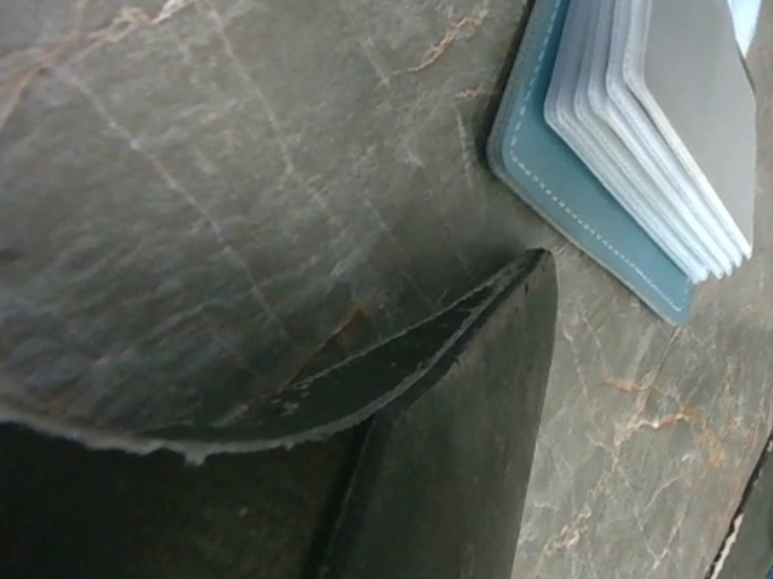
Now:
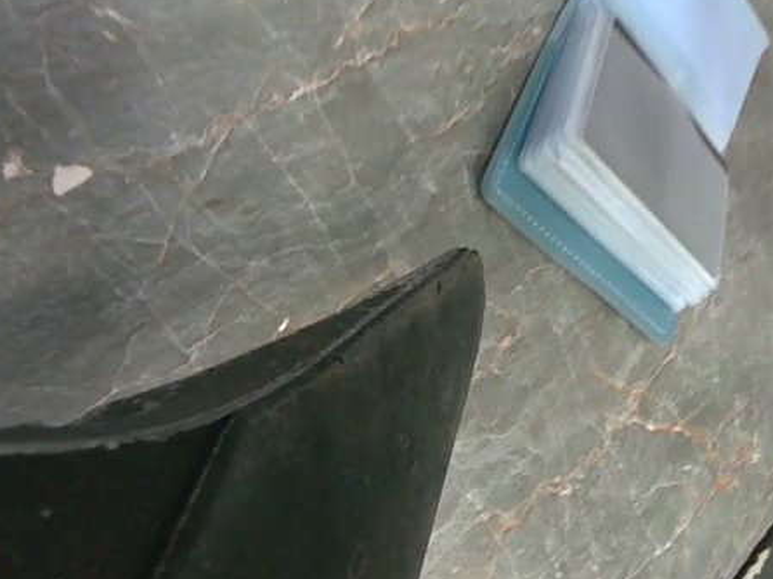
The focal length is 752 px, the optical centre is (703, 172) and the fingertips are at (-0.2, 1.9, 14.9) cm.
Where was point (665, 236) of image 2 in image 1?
[710, 199]
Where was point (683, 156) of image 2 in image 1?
[724, 82]
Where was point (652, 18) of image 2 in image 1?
out of view
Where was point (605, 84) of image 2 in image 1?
out of view
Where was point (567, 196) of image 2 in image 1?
[605, 158]
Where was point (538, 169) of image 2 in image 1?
[574, 122]
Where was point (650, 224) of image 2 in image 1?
[698, 186]
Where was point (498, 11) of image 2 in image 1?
out of view
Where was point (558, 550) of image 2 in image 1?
out of view
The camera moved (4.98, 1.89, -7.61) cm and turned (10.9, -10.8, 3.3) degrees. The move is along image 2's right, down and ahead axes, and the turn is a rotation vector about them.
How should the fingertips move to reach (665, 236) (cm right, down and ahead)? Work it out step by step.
Match in image 1: (710, 199)
Lens distortion: small
With the camera's turn undone = (710, 199) rotated by (-10.9, 10.8, -3.3) degrees = (862, 343)
Shift in x = 862 - 665 = 197 px
Pixels from centre = 862 - 703 = 159 px
Depth = (focal length * move right - pixels from centre * move ahead) / shift = (752 * 4.98 - 159 * (-7.61)) / 197 = (3744.96 - (-1209.99)) / 197 = 4954.95 / 197 = 25.2 cm
Right of the camera = (x - centre x) * depth / focal length = (665 - 703) * 25.2 / 752 = -1.3 cm
Down from the camera = (y - centre y) * depth / focal length = (236 - 172) * 25.2 / 752 = 2.1 cm
Offset = (right, down, depth) - fingertips = (-1.3, 2.1, 25.2) - (-0.2, 1.9, 14.9) = (-1.1, 0.2, 10.3) cm
Between the fingers? no
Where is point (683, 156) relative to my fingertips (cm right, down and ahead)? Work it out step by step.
Match in image 1: (724, 82)
Lens distortion: small
With the camera's turn undone = (724, 82) rotated by (-10.9, 10.8, -3.3) degrees = (867, 220)
Shift in x = 867 - 683 = 184 px
Pixels from centre = 867 - 703 = 164 px
Depth = (focal length * move right - pixels from centre * move ahead) / shift = (752 * 4.98 - 164 * (-7.61)) / 184 = (3744.96 - (-1248.04)) / 184 = 4993 / 184 = 27.1 cm
Right of the camera = (x - centre x) * depth / focal length = (683 - 703) * 27.1 / 752 = -0.7 cm
Down from the camera = (y - centre y) * depth / focal length = (156 - 172) * 27.1 / 752 = -0.6 cm
Offset = (right, down, depth) - fingertips = (-0.7, -0.6, 27.1) - (-0.2, 1.9, 14.9) = (-0.5, -2.5, 12.2) cm
Between the fingers? no
